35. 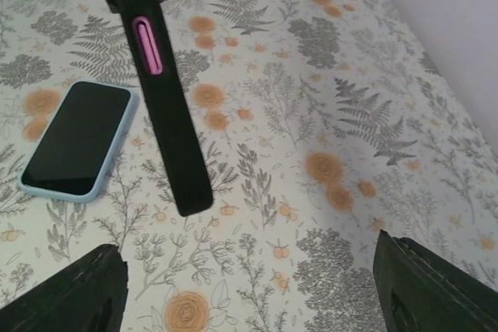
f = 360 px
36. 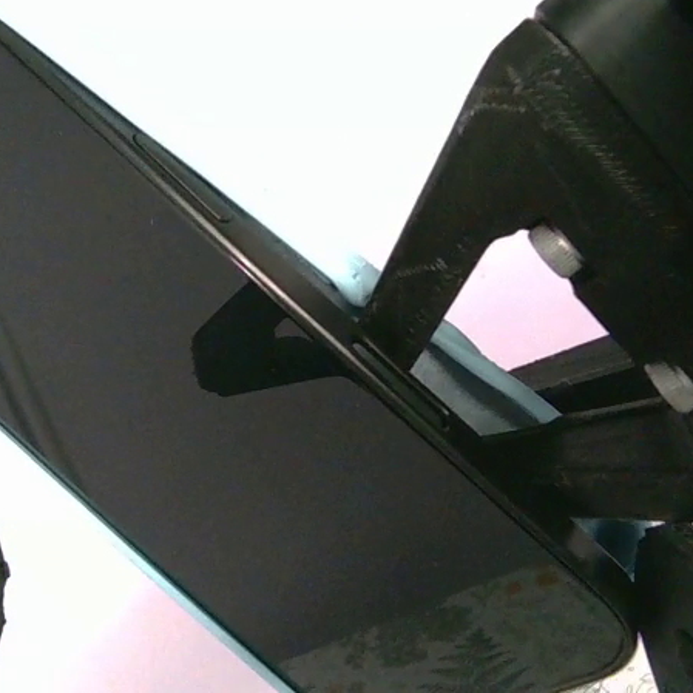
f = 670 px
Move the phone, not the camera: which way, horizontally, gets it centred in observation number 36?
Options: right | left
right
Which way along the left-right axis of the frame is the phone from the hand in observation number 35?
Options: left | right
left
